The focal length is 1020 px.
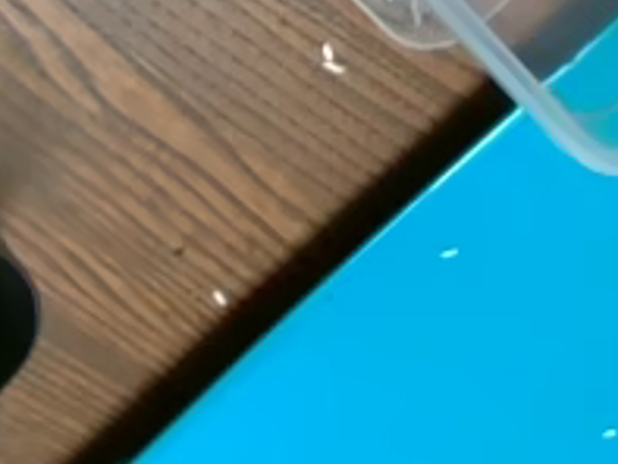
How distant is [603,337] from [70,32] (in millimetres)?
233

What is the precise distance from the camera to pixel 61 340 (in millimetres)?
300

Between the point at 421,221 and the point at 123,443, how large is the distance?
0.117 meters

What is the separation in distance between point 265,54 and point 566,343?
0.172 m

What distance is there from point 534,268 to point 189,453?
0.130 m

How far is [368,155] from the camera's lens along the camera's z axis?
12.09 inches

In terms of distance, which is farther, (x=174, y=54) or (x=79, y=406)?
(x=79, y=406)

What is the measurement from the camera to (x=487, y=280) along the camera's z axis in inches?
13.77

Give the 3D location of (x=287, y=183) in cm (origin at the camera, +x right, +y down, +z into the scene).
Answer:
(-0.7, -1.5, 30.1)

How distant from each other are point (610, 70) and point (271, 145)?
112mm

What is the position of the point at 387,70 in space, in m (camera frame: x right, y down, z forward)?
(0.022, -0.047, 0.294)

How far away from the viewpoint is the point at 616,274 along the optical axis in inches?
14.65

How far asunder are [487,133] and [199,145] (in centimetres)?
8.8

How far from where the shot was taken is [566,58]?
0.313 metres

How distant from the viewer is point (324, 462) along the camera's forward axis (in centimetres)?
36.5

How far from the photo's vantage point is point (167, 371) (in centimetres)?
32.1

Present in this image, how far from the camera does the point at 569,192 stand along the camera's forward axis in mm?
343

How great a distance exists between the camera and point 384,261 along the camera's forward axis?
32.8 cm

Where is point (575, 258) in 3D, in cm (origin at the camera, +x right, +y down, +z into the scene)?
(9.1, 0.8, 36.1)
